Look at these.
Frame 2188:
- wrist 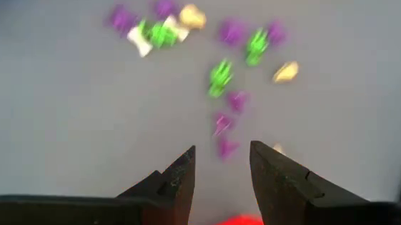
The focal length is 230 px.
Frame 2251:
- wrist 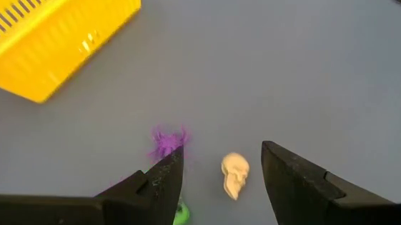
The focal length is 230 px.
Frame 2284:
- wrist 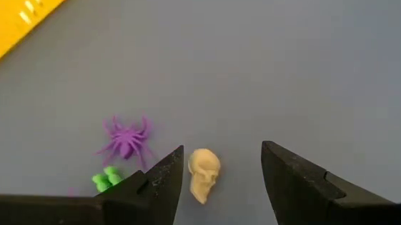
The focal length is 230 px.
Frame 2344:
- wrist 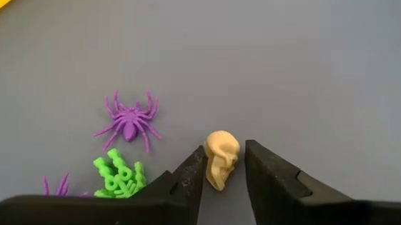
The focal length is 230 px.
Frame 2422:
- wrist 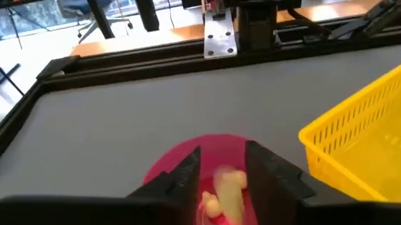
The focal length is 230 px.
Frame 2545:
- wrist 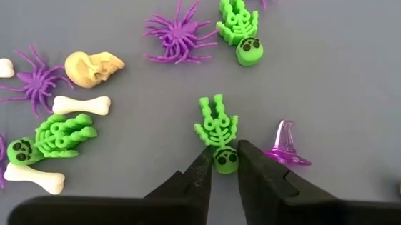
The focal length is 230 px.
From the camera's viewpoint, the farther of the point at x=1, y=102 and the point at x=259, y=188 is the point at x=1, y=102.
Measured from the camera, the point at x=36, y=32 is 4 inches away.
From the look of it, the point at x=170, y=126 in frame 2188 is 8 inches from the camera.
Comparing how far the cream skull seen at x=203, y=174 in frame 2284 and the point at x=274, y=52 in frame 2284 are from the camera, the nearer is the cream skull seen at x=203, y=174 in frame 2284.
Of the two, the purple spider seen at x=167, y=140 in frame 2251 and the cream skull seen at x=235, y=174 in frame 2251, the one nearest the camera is the cream skull.
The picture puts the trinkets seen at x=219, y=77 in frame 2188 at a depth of 9 inches.
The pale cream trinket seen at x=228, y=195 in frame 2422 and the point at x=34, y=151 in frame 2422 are 10 inches apart.
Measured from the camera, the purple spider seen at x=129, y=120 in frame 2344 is 4 inches away.
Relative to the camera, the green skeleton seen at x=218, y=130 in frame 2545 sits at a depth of 4 inches.
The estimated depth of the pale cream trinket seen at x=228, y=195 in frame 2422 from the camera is 8 inches.
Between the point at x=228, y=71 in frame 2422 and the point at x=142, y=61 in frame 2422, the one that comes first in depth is the point at x=228, y=71 in frame 2422.
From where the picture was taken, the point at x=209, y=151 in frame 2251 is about 6 inches away.
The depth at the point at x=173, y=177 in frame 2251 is 3 inches.
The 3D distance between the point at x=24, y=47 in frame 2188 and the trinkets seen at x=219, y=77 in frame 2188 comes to 7 inches.
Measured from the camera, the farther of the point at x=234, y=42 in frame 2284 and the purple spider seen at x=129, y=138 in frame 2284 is the point at x=234, y=42 in frame 2284.
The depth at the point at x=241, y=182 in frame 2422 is 8 inches.
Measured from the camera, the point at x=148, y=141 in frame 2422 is 11 inches away.
